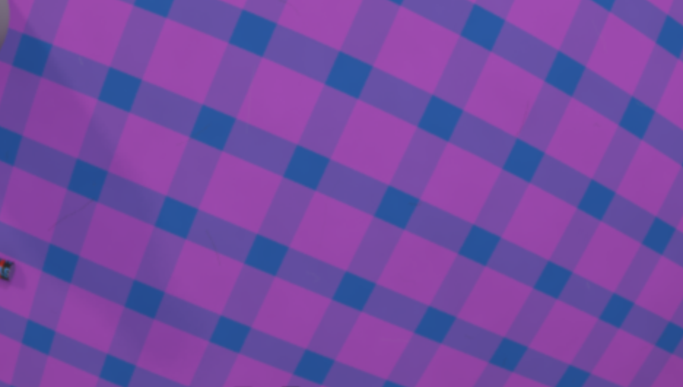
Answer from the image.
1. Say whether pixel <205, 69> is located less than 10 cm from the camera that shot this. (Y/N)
N.
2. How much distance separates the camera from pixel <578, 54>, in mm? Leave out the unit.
295
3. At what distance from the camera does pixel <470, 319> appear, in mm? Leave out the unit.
326
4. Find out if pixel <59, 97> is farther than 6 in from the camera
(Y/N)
Y.
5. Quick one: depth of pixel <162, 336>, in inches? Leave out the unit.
12.4
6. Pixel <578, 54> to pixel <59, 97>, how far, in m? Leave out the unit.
0.252
